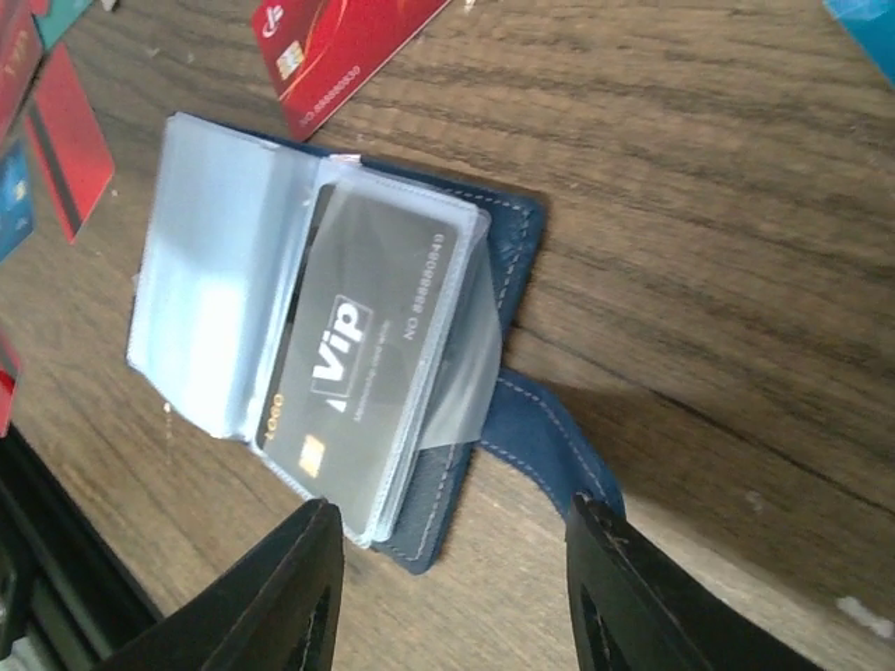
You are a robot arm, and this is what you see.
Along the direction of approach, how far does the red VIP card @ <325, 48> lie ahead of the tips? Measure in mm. about 117 mm
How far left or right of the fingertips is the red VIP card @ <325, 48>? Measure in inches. left: 1.6 in
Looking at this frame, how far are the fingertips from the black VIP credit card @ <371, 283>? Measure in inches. about 2.8 in
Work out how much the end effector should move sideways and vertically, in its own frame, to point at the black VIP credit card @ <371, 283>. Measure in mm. left: 22 mm / up: 23 mm
